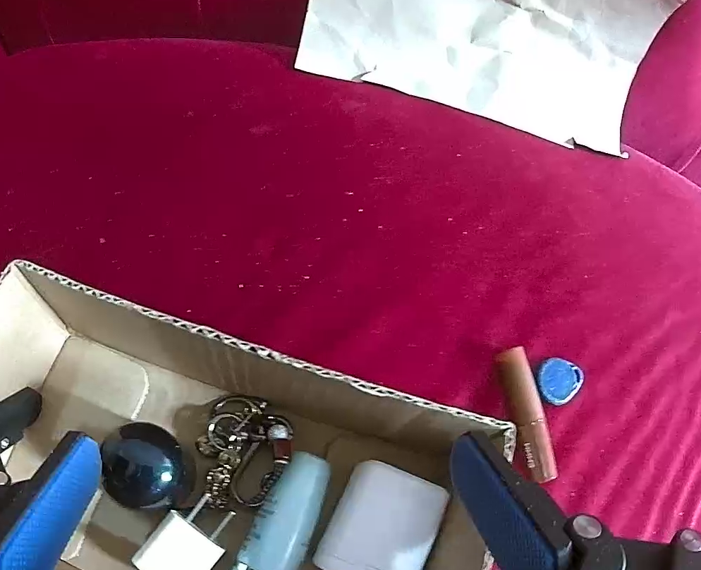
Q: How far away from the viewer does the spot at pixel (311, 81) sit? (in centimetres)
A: About 31.4cm.
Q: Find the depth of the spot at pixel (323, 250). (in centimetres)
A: Roughly 24.2cm from the viewpoint.
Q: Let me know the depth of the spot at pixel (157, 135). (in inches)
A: Close to 10.5in.
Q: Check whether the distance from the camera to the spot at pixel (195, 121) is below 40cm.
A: yes
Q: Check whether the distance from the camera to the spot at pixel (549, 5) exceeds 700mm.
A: no
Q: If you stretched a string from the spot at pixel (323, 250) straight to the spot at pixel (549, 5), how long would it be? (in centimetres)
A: Straight line: 29.9cm.
